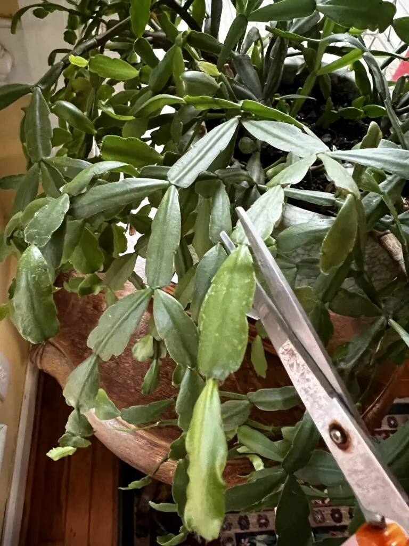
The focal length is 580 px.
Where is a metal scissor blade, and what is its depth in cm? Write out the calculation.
Position in the image: (291, 307)
Endpoints: (235, 210), (351, 410)
Span in pixels = sqrt((351 - 235)**2 + (410 - 210)**2) = 231 px
Actual span ~ 8.5 cm
Depth = focal length * actual span / span in pixels = 580 * 8.5 / 231 = 21.3 cm
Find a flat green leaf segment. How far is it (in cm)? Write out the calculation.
Position in the image: (205, 465)
Endpoints: (204, 537), (209, 379)
Span in pixels = sqrt((209 - 204)**2 + (537 - 379)**2) = 158 px
Actual span ~ 5.0 cm
Depth = focal length * actual span / span in pixels = 580 * 5.0 / 158 = 18.4 cm
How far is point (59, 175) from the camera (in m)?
0.273
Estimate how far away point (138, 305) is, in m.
0.225
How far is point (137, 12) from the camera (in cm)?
26.8
